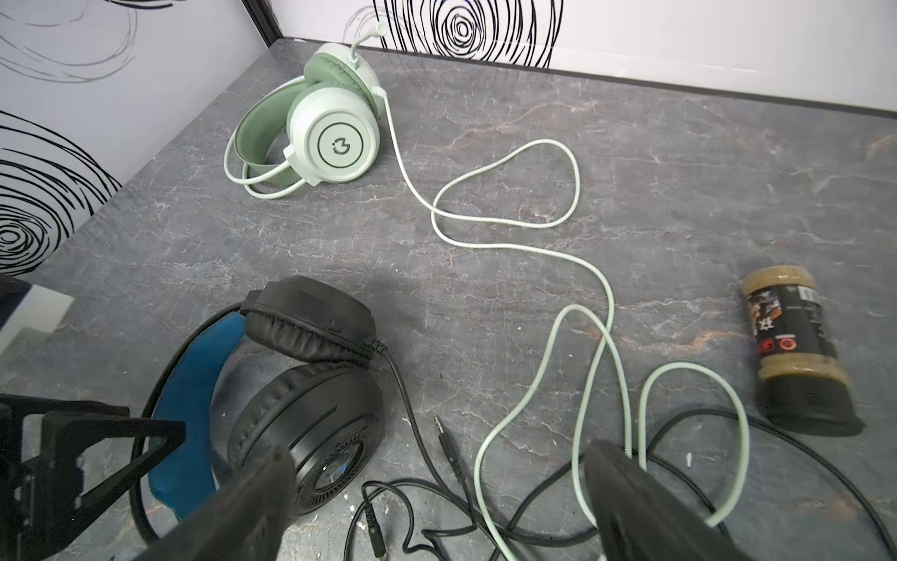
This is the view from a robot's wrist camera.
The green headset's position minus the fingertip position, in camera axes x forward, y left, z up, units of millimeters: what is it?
231, 116, 217
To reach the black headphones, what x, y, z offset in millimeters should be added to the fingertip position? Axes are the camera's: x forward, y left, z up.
99, 74, -27
